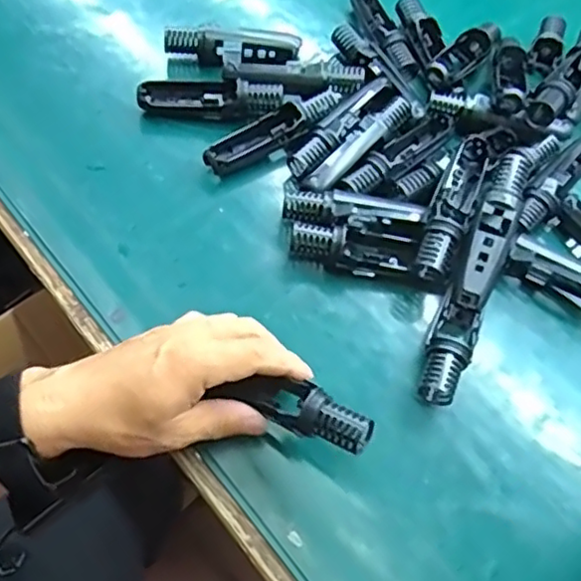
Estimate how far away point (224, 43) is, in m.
0.550
